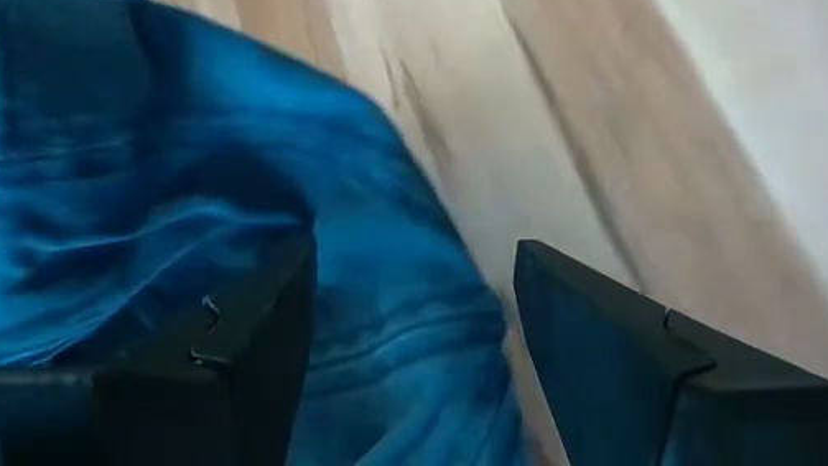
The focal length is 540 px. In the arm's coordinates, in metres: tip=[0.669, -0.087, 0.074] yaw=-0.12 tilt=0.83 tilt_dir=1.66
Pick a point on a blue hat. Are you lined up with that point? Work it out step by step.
Blue hat: pixel (178, 236)
Going straight down, the gripper lands at: (446, 303)
Gap right in the image ≈ -0.073 m
Gap up in the image ≈ 0.019 m
Image right, in the arm's axes = (cos(yaw), sin(yaw)) = (cos(-0.12), sin(-0.12)) = (0.993, -0.120)
Image up, in the arm's axes = (-sin(yaw), cos(yaw)) = (0.120, 0.993)
Move = gap right × image right + gap up × image up = -0.073 × (0.993, -0.120) + 0.019 × (0.120, 0.993) = (-0.070, 0.028) m
Goal = tip + move = (0.669, -0.087) + (-0.070, 0.028) = (0.599, -0.059) m
Length of the move = √((-0.070)² + 0.028²) = 0.075 m
Lined up (within 0.02 m)? 0.075 ≥ 0.02, so no
